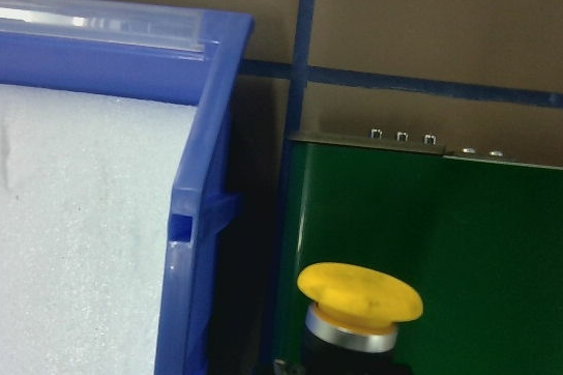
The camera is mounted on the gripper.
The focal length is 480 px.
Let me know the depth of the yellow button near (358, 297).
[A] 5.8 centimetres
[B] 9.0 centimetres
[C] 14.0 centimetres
[C] 14.0 centimetres
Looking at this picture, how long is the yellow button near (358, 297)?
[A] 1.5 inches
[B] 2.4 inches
[A] 1.5 inches
